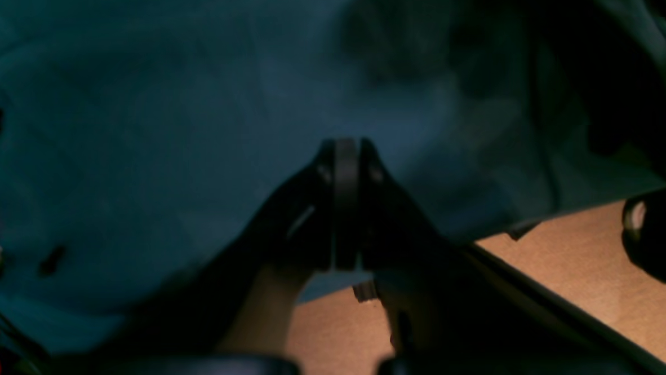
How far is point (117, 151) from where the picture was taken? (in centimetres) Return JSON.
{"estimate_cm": 18.9}
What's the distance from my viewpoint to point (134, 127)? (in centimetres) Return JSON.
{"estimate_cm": 18.7}
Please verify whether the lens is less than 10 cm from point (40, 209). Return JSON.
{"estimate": false}
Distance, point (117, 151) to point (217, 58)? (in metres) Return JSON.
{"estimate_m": 0.083}
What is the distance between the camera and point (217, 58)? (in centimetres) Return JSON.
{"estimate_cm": 17.8}
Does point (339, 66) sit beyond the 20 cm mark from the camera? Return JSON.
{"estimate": false}
